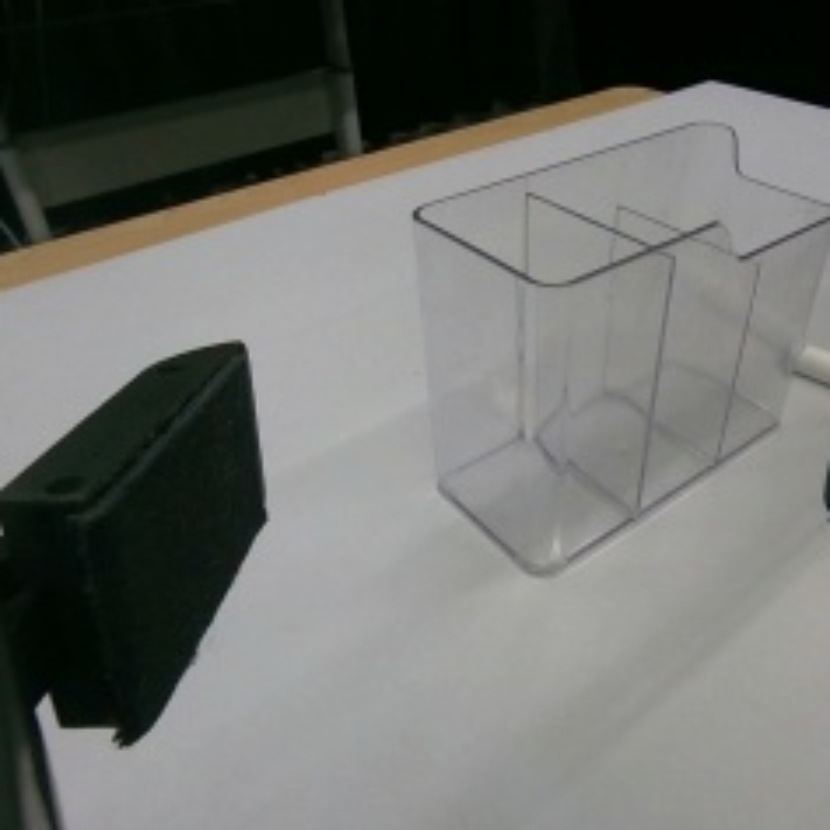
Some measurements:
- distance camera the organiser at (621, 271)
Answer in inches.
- 7.4 inches.
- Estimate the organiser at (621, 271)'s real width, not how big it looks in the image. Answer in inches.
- About 5.2 inches, judging by the image.
